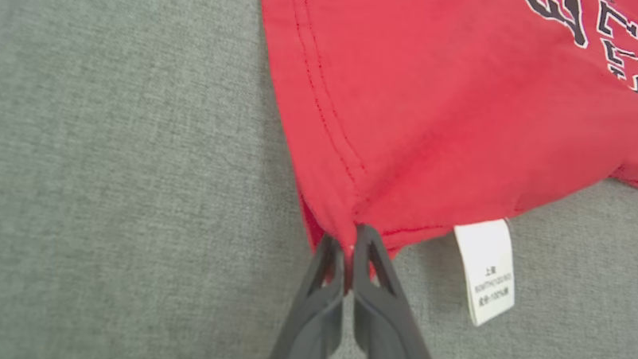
the spot at pixel 336,143 camera depth:
0.122 meters.
the spot at pixel 591,264 distance from the spot at pixel 569,340:
0.037 meters.
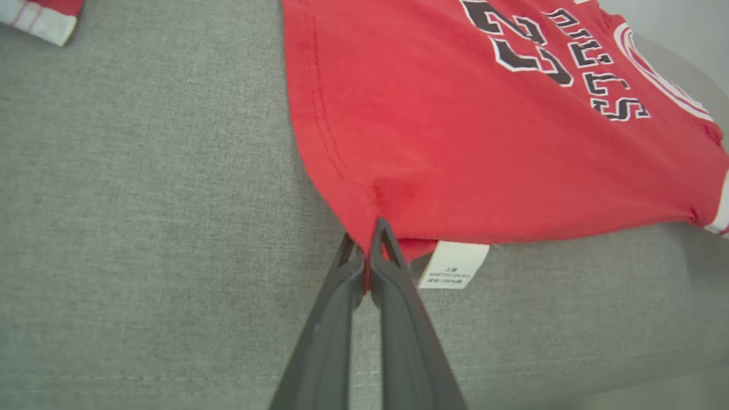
the spot at pixel 164,273 camera depth:
0.107 meters.
the spot at pixel 431,77 distance from the spot at pixel 279,288:
0.148 meters.
